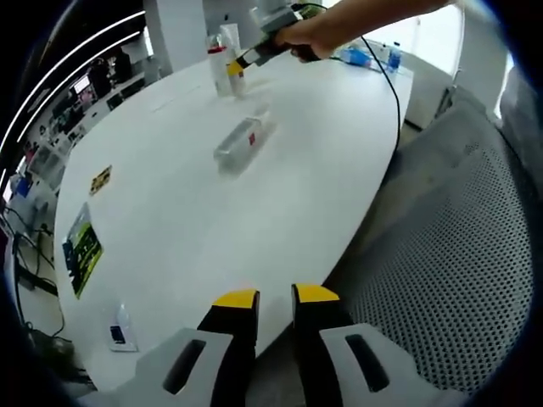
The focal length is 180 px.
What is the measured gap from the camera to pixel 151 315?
12.4 centimetres

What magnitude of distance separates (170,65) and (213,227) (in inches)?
113.42

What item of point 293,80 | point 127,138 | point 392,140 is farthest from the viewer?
point 293,80

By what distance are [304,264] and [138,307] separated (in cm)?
18.2

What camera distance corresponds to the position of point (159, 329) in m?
0.116

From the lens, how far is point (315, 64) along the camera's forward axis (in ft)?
1.831

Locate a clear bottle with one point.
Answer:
(244, 142)

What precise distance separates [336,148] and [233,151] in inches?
5.60

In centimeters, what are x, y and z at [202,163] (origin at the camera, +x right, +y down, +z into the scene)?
(-10.1, -5.7, 23.4)

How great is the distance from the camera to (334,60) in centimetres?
63.9

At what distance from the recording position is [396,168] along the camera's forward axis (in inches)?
8.46

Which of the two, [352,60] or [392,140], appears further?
[352,60]

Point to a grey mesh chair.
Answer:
(458, 254)

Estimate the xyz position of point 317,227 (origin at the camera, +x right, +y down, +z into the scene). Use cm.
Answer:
(4.3, 2.4, 17.4)

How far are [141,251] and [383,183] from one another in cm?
31.7

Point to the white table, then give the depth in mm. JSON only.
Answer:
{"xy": [195, 237], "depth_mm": 172}

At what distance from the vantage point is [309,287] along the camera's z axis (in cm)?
9.9

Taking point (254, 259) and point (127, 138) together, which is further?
point (127, 138)

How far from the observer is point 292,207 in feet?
0.617

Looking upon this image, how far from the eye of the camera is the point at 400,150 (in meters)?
0.232

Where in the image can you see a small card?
(119, 326)
